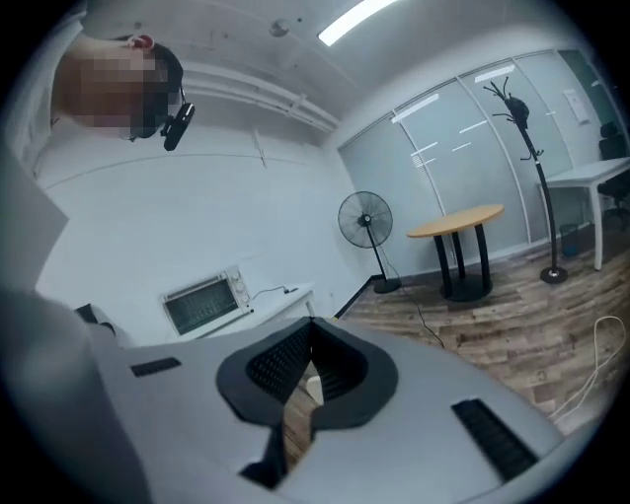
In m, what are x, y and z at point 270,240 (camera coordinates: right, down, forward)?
(-0.428, -0.112, 1.385)

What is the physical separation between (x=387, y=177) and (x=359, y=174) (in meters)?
0.444

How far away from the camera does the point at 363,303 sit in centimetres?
191.0

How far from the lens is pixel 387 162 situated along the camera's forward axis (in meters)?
1.803

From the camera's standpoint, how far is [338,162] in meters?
2.257

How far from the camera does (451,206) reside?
4.770ft

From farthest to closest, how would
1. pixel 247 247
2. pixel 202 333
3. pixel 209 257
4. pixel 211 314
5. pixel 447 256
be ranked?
pixel 447 256, pixel 247 247, pixel 209 257, pixel 211 314, pixel 202 333

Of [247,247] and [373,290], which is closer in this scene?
[247,247]

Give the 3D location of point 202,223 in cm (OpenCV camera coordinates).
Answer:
(-88.1, -22.0, 100.0)

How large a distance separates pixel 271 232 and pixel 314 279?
0.698m

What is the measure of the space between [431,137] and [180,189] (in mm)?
2780

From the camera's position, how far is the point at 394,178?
1822mm

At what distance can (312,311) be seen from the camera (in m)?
0.853

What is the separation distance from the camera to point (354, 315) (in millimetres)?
1722

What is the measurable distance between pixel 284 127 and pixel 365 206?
1768 mm

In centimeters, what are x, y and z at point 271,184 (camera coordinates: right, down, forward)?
(-48.5, -73.9, 152.0)

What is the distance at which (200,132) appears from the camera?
3.434 feet

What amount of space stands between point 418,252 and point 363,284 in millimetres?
961

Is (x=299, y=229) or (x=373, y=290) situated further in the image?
(x=373, y=290)

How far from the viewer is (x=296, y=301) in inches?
30.96

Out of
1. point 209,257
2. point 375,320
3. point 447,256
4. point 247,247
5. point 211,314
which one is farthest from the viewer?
point 447,256

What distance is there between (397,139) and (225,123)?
87.66 inches

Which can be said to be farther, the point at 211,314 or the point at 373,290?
the point at 373,290
